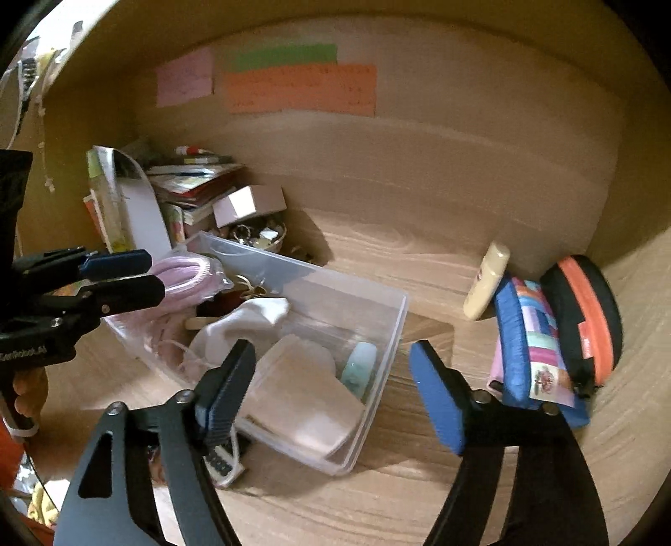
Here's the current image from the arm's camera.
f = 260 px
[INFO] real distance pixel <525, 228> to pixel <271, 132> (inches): 13.8
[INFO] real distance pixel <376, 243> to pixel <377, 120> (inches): 6.4
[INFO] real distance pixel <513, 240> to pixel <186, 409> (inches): 13.8
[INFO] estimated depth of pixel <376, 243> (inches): 13.6
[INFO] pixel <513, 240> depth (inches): 10.5
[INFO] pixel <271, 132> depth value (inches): 11.8
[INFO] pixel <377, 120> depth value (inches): 9.9
